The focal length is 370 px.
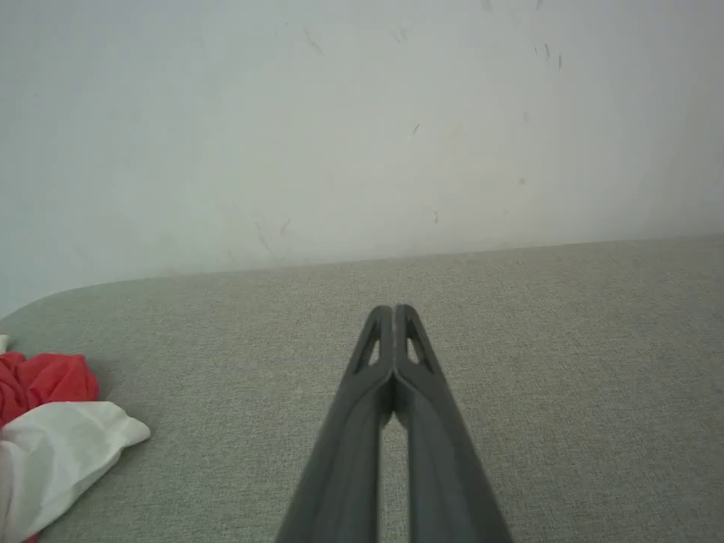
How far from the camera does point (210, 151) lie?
1.661 ft

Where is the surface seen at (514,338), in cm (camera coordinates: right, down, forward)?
(12.4, 5.5, 29.2)

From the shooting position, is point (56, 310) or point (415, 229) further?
point (415, 229)

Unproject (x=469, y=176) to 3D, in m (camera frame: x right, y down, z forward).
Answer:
(0.153, -0.136, 0.515)

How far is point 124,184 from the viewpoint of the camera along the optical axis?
535mm

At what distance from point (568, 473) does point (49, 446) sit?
0.304 meters

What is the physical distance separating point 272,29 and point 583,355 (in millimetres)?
461

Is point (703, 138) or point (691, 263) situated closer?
point (691, 263)

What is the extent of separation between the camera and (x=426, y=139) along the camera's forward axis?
0.488 metres

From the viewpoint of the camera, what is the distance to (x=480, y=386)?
25.7 cm

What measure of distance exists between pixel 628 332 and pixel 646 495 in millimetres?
136

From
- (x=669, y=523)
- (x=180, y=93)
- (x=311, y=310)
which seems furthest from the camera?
(x=180, y=93)

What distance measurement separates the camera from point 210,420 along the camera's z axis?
0.877ft

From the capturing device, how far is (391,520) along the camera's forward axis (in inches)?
7.76

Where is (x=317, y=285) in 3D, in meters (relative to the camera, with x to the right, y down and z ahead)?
(-0.047, 0.015, 0.404)

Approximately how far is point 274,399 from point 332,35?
1.291ft

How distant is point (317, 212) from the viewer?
1.815 ft

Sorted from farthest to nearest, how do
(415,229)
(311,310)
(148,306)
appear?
(415,229) → (148,306) → (311,310)

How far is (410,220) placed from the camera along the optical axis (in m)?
0.557

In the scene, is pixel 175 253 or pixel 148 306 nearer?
pixel 148 306

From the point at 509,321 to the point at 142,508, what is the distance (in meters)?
0.282

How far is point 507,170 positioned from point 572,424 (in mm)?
382

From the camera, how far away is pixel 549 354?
274mm
